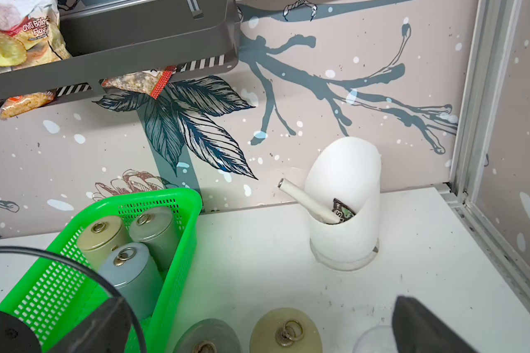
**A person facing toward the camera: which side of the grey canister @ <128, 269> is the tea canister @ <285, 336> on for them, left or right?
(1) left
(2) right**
1

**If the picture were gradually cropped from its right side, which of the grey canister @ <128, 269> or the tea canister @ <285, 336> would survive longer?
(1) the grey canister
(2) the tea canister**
1

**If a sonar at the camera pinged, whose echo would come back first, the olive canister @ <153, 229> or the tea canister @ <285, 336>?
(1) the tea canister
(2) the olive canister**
1

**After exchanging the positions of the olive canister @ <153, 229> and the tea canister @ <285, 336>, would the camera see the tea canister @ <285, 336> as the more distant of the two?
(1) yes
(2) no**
1

